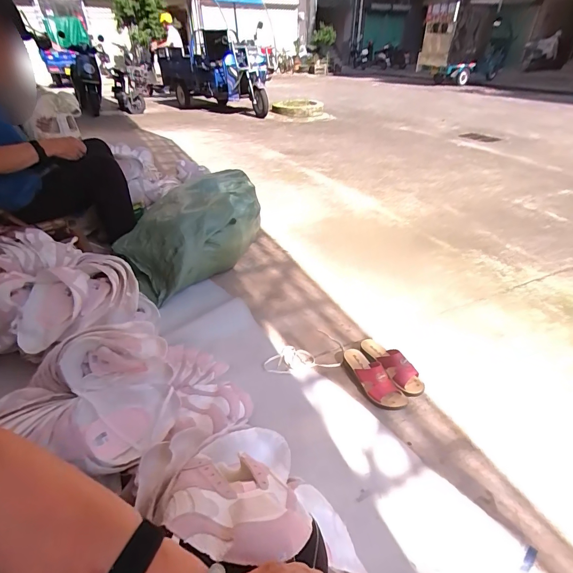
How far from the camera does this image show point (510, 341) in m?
1.170

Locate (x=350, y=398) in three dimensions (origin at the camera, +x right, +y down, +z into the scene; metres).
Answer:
(0.177, 0.307, 0.938)

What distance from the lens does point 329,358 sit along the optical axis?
41.75 inches

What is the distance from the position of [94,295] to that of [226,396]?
0.465 metres

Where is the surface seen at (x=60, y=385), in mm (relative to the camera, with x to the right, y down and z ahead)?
(-475, 208, 717)

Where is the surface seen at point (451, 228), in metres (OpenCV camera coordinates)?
(0.945, -0.331, 1.954)

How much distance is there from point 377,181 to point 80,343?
2.291 m

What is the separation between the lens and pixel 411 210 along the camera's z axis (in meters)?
2.103

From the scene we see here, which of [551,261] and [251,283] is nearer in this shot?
[251,283]

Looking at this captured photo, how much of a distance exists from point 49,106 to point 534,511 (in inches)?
72.09

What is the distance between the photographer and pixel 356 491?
74.8 cm

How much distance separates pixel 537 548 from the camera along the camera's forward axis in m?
0.673

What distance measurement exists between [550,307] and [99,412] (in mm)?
1588

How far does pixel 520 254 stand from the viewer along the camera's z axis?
67.55 inches

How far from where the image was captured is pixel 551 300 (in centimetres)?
139.6

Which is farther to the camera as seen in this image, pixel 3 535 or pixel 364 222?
pixel 364 222

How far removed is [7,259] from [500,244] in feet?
6.788

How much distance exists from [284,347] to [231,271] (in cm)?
50.4

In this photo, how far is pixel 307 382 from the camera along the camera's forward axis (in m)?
0.976

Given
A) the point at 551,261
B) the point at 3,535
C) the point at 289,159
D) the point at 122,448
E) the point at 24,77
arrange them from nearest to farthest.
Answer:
the point at 3,535 < the point at 122,448 < the point at 24,77 < the point at 551,261 < the point at 289,159

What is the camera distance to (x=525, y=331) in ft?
3.941

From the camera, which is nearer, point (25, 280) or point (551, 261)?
point (25, 280)

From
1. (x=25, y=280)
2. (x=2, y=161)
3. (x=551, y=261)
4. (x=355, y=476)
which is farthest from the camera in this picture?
(x=551, y=261)
